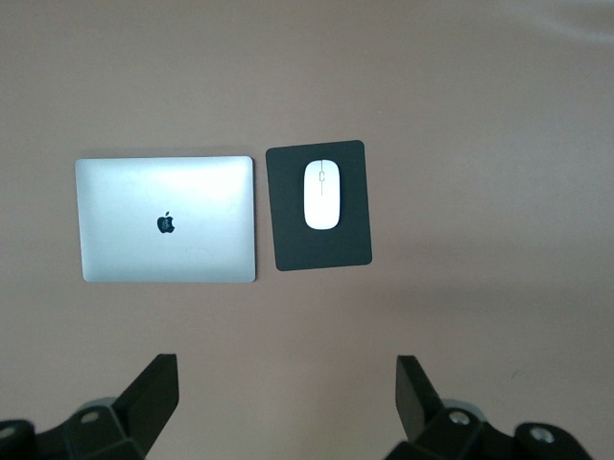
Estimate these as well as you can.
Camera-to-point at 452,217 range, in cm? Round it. I'd estimate 62 centimeters.
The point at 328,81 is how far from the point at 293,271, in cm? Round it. Somewhere around 32 centimeters.
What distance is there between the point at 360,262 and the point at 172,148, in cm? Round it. Estimated: 37 centimeters.
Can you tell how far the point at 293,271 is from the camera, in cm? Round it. That's 64 centimeters.
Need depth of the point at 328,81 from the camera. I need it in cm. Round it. Looks like 61 centimeters.
